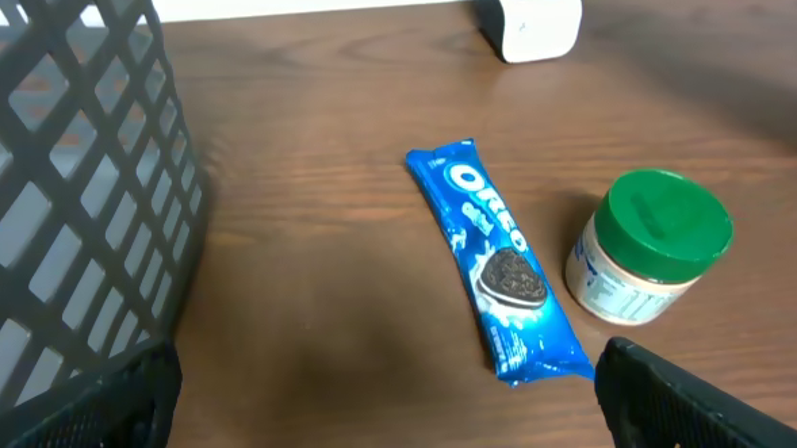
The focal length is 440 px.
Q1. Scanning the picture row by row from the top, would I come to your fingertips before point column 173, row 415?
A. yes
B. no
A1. A. yes

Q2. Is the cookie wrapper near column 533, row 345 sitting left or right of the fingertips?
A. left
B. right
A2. B. right

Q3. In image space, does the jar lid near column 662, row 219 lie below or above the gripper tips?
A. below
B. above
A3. B. above

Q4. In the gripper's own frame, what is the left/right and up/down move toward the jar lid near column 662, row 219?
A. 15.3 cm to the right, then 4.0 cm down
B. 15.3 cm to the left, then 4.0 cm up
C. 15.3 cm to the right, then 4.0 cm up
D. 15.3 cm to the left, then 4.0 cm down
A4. A. 15.3 cm to the right, then 4.0 cm down

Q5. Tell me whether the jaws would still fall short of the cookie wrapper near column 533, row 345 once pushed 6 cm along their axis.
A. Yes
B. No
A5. A. Yes

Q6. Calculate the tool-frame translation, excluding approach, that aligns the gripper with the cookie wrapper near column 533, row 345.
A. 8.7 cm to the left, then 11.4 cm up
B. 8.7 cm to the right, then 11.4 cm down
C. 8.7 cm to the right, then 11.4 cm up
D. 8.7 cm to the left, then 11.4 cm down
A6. B. 8.7 cm to the right, then 11.4 cm down

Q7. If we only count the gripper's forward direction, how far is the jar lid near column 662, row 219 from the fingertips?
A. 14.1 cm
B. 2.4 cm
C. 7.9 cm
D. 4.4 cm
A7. A. 14.1 cm

